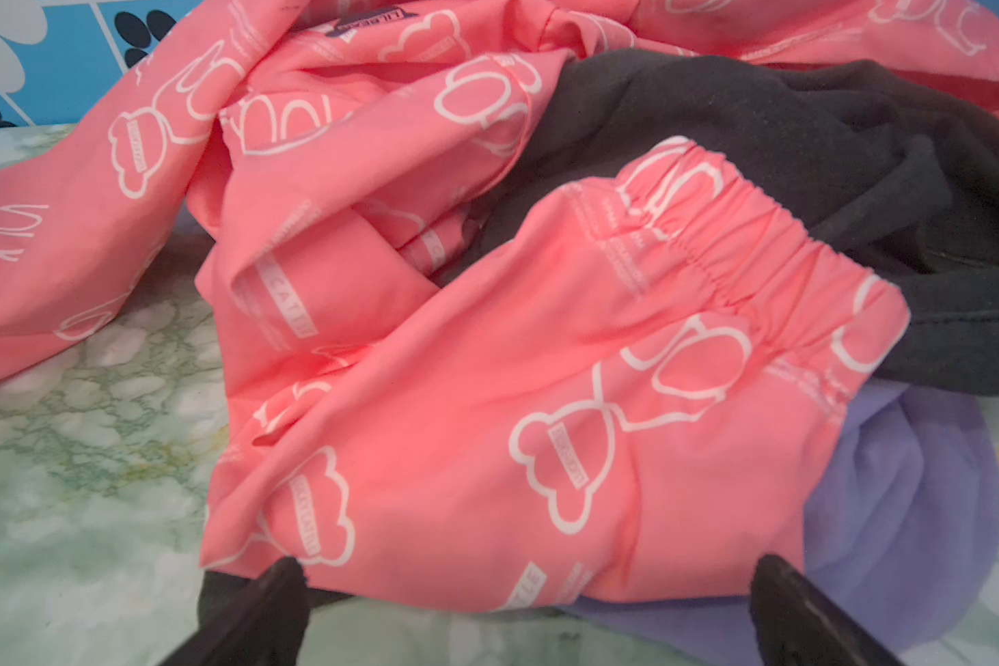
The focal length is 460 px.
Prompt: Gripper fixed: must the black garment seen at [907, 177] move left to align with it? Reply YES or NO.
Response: YES.

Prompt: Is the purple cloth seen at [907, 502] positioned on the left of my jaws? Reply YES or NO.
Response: NO.

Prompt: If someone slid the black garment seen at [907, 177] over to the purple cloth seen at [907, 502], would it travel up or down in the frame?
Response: down

